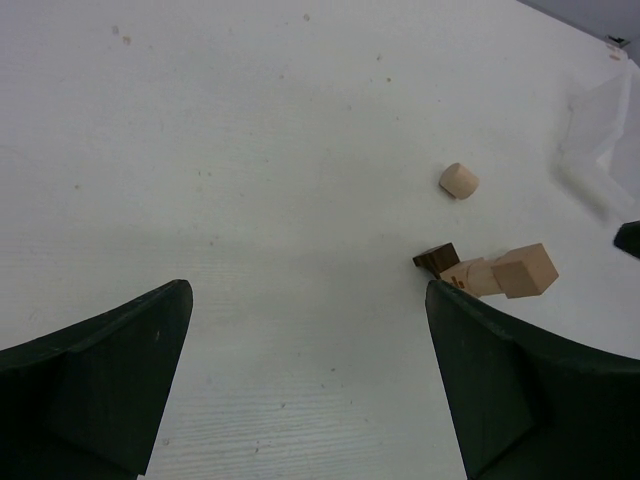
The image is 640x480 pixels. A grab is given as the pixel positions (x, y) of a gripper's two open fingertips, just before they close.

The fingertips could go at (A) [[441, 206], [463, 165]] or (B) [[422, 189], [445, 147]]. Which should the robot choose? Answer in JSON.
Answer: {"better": "A", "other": "misses"}

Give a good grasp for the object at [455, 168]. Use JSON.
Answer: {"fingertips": [[428, 164], [473, 210]]}

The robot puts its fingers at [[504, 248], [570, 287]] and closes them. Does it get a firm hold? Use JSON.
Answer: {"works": false, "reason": "slips"}

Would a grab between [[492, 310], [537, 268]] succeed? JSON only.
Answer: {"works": true}

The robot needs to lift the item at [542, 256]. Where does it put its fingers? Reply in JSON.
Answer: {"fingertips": [[483, 300], [517, 232]]}

